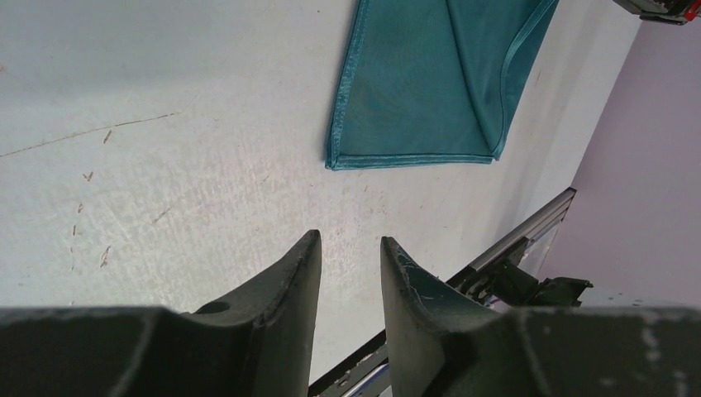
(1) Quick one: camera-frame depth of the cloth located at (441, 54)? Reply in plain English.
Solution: It's 26.7 centimetres away.
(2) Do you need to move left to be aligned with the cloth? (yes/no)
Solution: no
